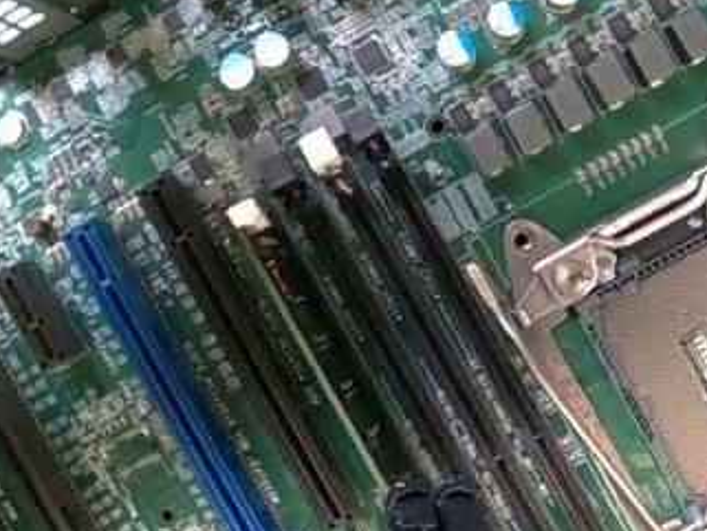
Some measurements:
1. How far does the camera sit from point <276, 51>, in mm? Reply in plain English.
The camera sees point <276, 51> at a depth of 195 mm.
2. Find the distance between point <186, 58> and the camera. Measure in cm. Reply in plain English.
Relative to the camera, point <186, 58> sits at a depth of 20.6 cm.
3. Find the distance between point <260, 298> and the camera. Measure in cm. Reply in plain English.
The distance from the camera to point <260, 298> is 20.7 cm.
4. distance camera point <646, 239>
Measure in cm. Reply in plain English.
From where the picture was taken, point <646, 239> is about 19.5 cm away.
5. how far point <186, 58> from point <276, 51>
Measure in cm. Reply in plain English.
The segment joining point <186, 58> and point <276, 51> has a length of 2.5 cm.
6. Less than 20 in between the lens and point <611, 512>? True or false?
True
